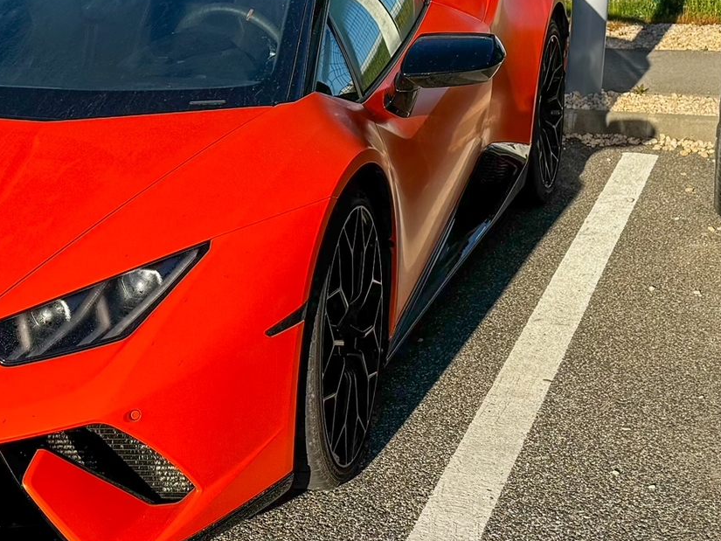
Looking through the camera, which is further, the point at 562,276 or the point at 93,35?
the point at 562,276

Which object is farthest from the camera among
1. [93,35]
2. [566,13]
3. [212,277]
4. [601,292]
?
[566,13]

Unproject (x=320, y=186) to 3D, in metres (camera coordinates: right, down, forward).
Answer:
(-0.08, -0.17, 3.13)

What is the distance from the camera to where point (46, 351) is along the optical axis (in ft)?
8.41

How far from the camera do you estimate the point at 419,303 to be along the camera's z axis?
4.00 meters

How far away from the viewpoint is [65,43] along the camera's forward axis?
3505 millimetres

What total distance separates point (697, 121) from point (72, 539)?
17.6 feet

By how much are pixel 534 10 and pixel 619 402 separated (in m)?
2.02

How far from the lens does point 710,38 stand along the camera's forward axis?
387 inches

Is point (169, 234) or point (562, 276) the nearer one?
point (169, 234)

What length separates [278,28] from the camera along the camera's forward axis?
11.5ft

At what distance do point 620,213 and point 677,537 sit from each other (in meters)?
2.74

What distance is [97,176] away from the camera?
2.92m

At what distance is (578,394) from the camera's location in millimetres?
4114

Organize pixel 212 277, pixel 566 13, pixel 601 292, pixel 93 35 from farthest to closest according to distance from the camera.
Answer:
pixel 566 13
pixel 601 292
pixel 93 35
pixel 212 277

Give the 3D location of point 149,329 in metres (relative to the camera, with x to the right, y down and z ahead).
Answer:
(-0.37, 0.11, 2.64)

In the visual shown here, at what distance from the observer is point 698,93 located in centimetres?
789

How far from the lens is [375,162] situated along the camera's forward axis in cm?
346

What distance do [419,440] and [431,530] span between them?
0.48 meters

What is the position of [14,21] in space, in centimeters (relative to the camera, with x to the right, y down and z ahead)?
(-84, -61, 359)

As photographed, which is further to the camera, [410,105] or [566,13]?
[566,13]

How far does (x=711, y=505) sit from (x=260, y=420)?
1.15 metres

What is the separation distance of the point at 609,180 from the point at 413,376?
2.59 meters
